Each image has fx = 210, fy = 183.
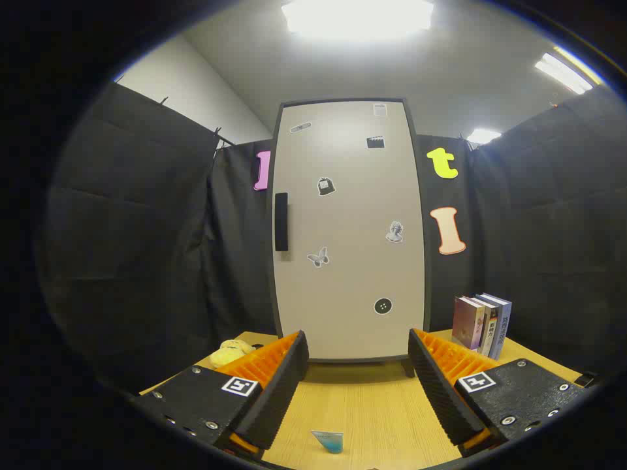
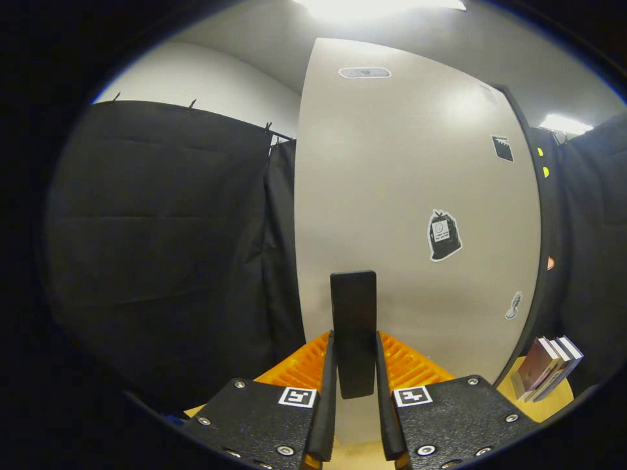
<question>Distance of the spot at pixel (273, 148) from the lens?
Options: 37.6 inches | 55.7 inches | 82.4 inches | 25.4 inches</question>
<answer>55.7 inches</answer>
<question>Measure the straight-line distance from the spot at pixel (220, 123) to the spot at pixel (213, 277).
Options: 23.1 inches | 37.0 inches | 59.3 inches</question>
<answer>37.0 inches</answer>
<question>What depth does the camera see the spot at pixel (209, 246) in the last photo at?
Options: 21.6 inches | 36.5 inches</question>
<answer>36.5 inches</answer>
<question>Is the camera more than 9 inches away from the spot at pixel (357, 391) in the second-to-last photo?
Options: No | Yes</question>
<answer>Yes</answer>
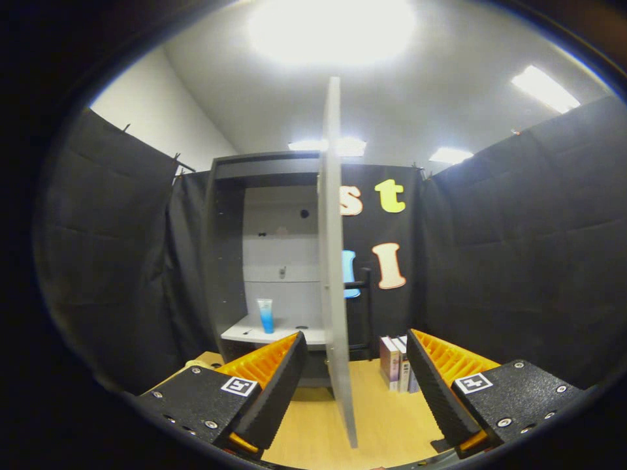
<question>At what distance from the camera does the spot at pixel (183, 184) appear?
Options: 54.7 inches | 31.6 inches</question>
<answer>54.7 inches</answer>
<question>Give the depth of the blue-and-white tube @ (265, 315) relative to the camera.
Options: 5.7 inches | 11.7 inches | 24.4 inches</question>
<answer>24.4 inches</answer>
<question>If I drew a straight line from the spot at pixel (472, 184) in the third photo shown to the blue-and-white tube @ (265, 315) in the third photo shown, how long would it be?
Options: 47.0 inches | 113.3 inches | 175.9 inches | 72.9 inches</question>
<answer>47.0 inches</answer>
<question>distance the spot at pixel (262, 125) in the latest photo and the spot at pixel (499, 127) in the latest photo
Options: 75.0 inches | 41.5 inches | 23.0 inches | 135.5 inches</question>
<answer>135.5 inches</answer>
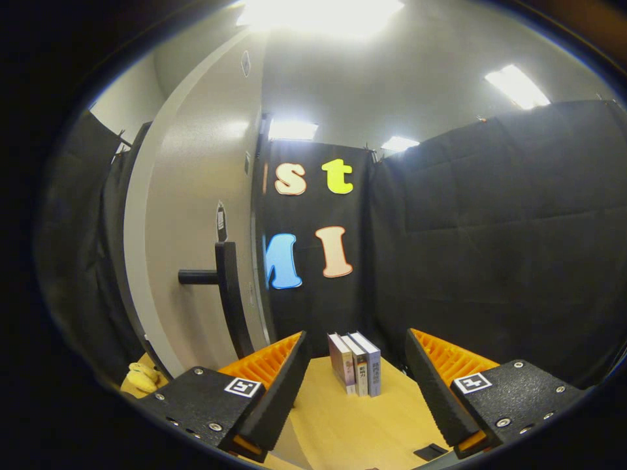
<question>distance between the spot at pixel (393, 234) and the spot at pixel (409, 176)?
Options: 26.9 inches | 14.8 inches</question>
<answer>14.8 inches</answer>
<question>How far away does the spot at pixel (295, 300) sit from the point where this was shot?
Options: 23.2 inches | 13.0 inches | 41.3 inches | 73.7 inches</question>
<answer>41.3 inches</answer>
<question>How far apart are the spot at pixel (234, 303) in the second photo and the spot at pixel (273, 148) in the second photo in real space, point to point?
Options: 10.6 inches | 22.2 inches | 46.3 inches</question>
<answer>46.3 inches</answer>
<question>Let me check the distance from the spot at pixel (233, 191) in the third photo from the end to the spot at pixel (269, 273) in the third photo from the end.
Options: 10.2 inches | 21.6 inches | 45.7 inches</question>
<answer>21.6 inches</answer>
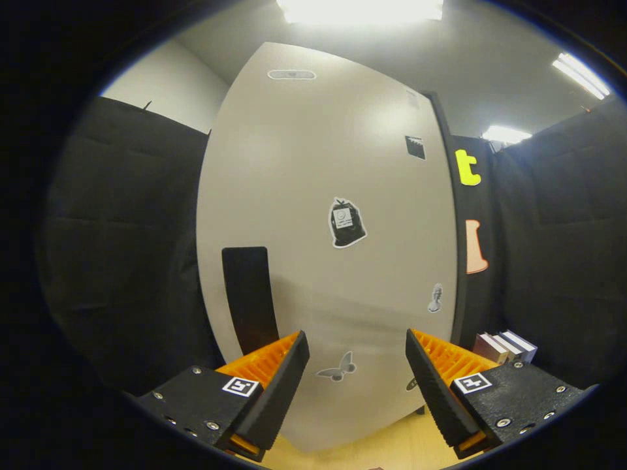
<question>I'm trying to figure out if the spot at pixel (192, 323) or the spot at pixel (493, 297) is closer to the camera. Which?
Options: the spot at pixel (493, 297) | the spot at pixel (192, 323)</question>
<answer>the spot at pixel (493, 297)</answer>
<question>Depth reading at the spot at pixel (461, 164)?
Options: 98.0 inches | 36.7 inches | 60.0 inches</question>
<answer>36.7 inches</answer>
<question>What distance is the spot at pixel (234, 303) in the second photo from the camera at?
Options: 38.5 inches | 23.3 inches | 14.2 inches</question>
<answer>38.5 inches</answer>
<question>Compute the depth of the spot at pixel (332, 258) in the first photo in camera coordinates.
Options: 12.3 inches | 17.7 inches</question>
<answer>17.7 inches</answer>
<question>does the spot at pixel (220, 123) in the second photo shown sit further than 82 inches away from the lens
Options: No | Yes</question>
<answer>No</answer>
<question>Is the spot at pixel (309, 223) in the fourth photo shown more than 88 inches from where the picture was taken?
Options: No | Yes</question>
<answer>No</answer>
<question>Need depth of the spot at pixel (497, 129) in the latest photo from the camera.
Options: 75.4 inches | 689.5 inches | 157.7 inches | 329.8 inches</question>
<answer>75.4 inches</answer>
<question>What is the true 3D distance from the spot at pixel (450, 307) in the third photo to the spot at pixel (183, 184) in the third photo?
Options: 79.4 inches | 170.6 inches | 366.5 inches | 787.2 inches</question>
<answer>79.4 inches</answer>
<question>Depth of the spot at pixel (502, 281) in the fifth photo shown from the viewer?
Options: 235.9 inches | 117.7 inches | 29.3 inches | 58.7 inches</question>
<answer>29.3 inches</answer>
